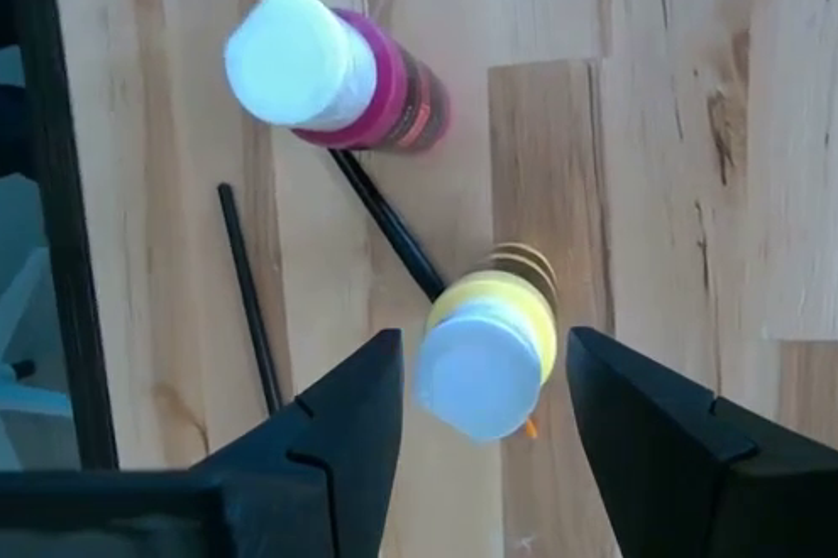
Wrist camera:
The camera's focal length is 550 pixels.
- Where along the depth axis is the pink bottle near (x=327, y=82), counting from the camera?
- 112 mm
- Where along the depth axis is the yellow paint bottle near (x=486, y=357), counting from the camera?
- 111 mm
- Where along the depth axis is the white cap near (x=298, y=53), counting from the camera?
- 111 mm
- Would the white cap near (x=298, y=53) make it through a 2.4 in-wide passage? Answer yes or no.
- yes
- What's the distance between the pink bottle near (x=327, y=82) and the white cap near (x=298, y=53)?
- 8 mm
